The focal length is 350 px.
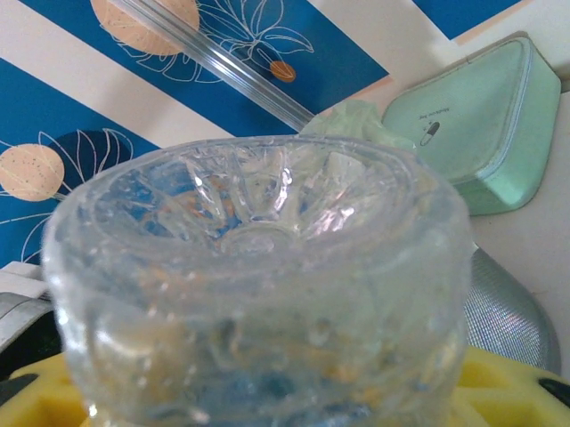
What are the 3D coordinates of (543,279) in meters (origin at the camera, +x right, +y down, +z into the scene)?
(0.282, 0.072, 0.375)

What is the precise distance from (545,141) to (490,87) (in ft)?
0.314

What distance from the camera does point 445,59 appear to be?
0.546 meters

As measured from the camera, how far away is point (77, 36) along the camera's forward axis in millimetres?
652

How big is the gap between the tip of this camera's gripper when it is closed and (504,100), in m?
0.454

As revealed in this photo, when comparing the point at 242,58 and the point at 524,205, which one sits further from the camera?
the point at 242,58

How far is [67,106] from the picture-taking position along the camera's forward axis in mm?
640

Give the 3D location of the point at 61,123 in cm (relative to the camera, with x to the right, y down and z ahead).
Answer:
(-40.7, -16.5, 63.4)

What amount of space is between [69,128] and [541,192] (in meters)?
0.754

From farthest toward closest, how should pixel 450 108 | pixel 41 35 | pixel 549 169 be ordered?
pixel 41 35, pixel 450 108, pixel 549 169

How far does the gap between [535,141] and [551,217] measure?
0.093 m

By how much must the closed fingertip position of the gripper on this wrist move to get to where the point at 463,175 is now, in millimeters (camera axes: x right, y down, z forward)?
(215, -79, 324)

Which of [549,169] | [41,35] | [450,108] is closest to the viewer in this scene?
[549,169]

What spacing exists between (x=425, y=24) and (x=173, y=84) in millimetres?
491

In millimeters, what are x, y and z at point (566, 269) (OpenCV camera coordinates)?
(295, 59, 361)

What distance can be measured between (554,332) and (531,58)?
323mm

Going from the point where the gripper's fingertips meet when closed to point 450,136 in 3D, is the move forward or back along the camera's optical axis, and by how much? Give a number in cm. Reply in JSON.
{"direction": "forward", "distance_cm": 38.3}

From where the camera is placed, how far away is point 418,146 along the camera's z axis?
0.530 metres

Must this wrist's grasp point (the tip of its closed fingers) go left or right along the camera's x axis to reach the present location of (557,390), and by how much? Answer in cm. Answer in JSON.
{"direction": "right", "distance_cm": 4.6}

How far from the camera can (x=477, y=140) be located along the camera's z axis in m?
0.427

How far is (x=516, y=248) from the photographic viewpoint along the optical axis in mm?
415

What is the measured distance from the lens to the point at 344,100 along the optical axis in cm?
74.1

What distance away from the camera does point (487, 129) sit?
42.2 centimetres

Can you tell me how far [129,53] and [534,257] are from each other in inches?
29.87

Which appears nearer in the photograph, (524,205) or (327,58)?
(524,205)

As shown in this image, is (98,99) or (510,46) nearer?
(510,46)

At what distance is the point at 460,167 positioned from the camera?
42.9 cm
